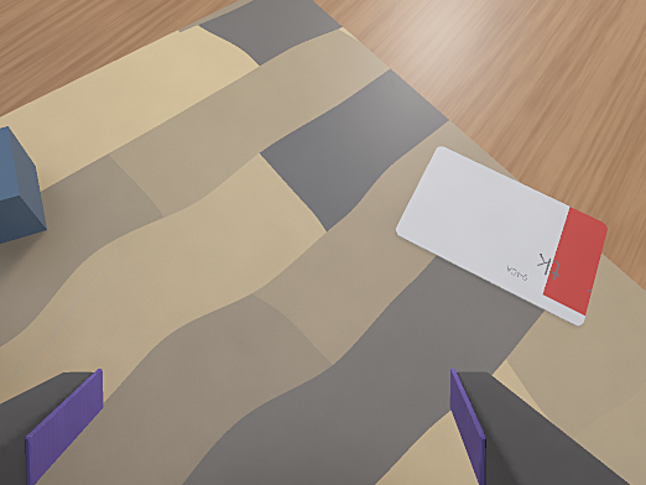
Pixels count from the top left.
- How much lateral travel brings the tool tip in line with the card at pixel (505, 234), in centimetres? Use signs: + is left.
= -8.4
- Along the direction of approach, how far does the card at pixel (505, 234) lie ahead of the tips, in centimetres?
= 13.4
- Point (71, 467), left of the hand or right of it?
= left
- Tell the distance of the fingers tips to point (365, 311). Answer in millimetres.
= 111
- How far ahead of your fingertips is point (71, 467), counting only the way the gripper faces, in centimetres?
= 6.6
